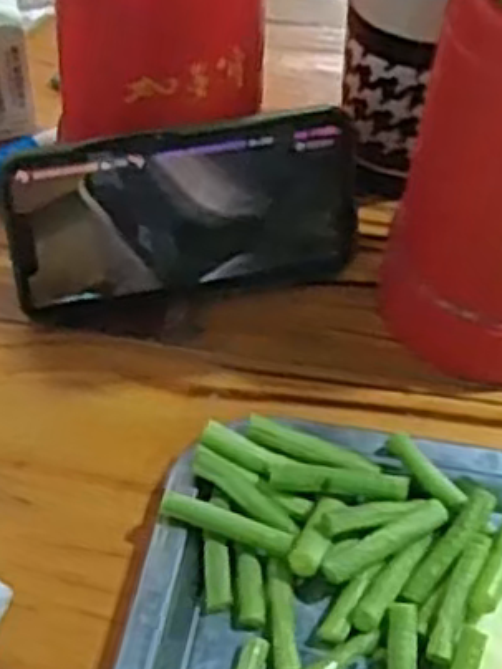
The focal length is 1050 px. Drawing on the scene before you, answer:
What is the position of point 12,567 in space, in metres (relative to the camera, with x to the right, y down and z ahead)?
(-0.087, 0.085, 0.375)

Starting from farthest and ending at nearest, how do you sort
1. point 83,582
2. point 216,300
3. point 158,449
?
point 216,300, point 158,449, point 83,582

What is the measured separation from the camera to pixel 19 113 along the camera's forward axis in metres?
0.52

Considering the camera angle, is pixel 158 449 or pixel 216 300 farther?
pixel 216 300

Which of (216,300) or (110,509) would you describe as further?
(216,300)

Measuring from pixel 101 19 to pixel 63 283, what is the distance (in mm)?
106

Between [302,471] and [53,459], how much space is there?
9.7 centimetres

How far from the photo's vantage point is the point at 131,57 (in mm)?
415

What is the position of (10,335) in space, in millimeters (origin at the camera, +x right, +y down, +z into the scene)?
(-103, 0, 446)

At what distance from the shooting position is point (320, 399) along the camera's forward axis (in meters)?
0.43

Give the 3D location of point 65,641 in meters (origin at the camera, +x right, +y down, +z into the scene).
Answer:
(-0.065, 0.108, 0.359)

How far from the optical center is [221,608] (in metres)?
0.36

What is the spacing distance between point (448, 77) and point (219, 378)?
0.14 metres

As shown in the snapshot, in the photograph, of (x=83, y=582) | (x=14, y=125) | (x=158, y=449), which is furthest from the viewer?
(x=14, y=125)

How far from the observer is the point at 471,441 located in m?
0.42

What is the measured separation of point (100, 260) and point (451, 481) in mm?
168

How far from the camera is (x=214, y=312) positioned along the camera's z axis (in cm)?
45.6

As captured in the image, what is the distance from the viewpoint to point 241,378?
43.8cm

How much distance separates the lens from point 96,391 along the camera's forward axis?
1.398ft

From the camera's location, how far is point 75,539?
385mm

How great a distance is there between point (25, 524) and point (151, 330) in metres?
0.10

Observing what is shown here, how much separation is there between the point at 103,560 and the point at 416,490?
11.8cm

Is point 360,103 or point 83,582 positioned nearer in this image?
point 83,582
